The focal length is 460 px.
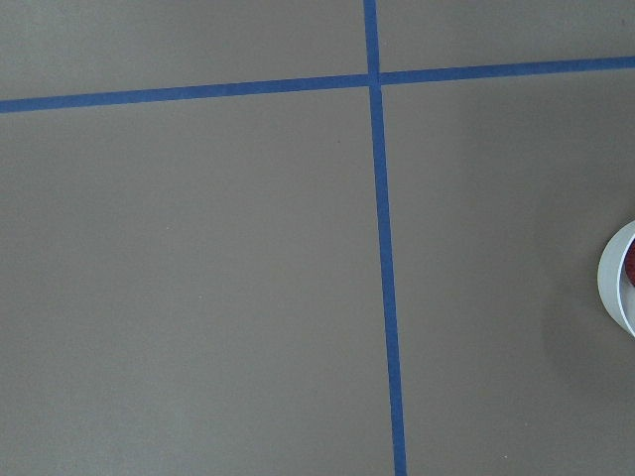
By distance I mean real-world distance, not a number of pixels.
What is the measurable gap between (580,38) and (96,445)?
52.1 centimetres

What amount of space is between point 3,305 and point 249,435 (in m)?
0.230

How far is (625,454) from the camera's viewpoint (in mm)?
383

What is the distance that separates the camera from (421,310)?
0.380m

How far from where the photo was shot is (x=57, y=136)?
0.376m

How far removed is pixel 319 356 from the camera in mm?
381

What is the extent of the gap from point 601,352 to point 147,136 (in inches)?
16.29

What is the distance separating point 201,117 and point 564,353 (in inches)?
13.98

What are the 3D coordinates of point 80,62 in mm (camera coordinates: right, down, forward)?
(-193, -145, 375)

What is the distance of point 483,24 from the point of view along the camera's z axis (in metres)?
0.373

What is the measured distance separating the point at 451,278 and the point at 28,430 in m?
0.374

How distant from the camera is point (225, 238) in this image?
379mm

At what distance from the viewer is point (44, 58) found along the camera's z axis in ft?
1.228

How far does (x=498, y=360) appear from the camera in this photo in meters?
0.381

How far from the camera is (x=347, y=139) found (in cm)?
37.6

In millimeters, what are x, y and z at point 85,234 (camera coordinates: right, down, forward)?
(-190, -5, 379)

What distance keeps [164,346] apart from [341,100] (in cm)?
24.9

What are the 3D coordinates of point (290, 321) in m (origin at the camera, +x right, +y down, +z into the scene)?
(-0.023, 0.067, 0.380)
